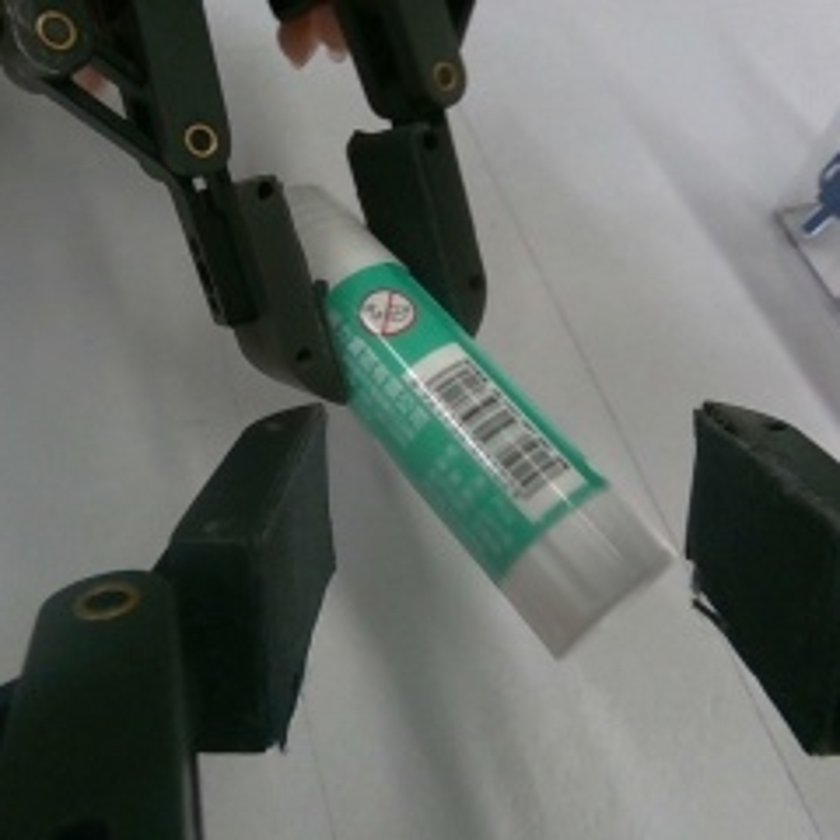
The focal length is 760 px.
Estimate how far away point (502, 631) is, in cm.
16.5
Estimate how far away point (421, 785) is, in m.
0.147
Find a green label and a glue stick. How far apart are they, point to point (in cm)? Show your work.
Green label: at (498, 474), depth ≈ 11.6 cm
Glue stick: at (533, 512), depth ≈ 11.3 cm
Offset in the image plane ≈ 0.7 cm
Depth offset = 11.6 − 11.3 = 0.3 cm
Total distance = √(offset in the image plane² + depth offset²) = √(0.7² + 0.3²) = 0.8 cm
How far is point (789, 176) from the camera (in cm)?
26.2
